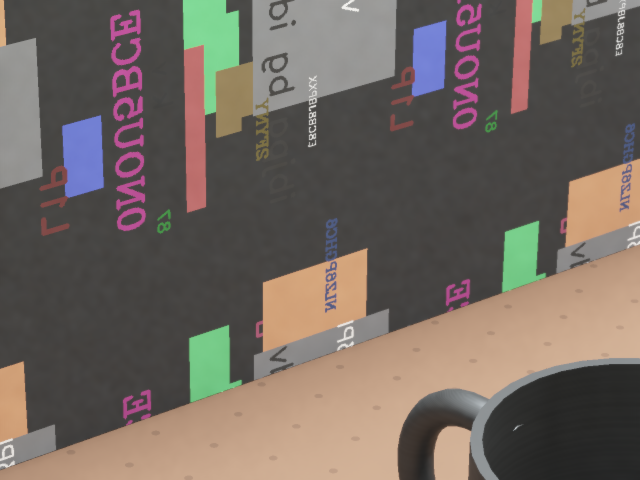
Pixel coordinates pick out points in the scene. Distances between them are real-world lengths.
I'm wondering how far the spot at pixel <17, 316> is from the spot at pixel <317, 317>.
4.5 inches.
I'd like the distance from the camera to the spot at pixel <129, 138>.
28.3 inches.
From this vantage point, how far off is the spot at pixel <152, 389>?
30.0 inches.
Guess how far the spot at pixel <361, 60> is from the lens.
30.0 inches.
